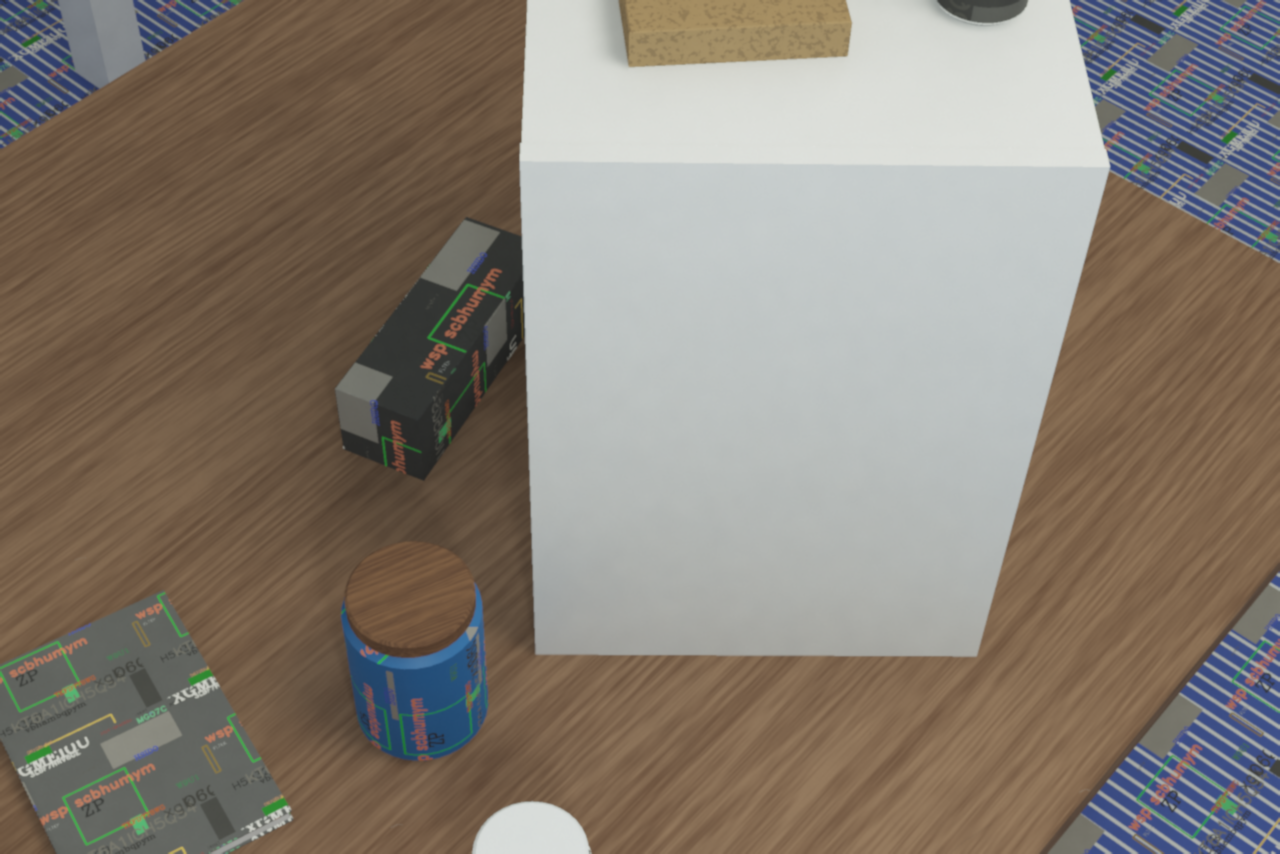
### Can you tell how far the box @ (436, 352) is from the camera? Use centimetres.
about 145 cm

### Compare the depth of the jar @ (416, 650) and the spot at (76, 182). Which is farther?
the spot at (76, 182)

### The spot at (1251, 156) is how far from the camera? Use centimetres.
about 274 cm

